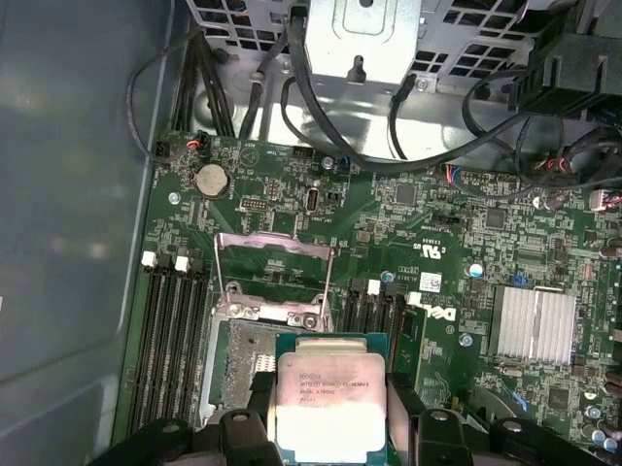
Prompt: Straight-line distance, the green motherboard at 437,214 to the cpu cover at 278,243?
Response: 0.102 m.

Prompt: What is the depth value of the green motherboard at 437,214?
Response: 0.243 m.

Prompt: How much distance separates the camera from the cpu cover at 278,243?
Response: 0.244 m.

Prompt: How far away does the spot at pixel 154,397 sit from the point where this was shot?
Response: 0.239 m.

